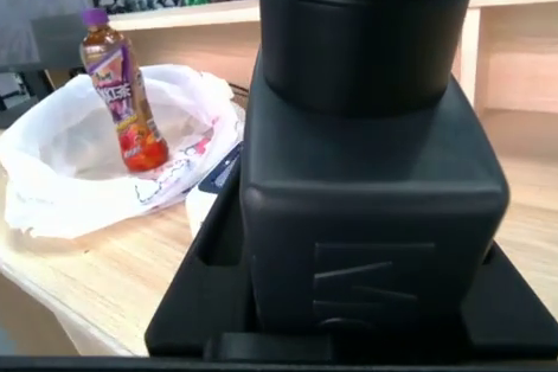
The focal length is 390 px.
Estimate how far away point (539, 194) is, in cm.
36.8
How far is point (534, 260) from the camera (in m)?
0.302
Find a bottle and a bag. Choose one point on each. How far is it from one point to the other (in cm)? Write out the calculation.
Bottle: at (111, 68), depth ≈ 48.8 cm
Bag: at (75, 192), depth ≈ 45.9 cm
Offset in the image plane ≈ 15.9 cm
Depth offset = 48.8 − 45.9 = 2.9 cm
Total distance = √(offset in the image plane² + depth offset²) = √(15.9² + 2.9²) = 16.2 cm
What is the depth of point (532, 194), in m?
0.370
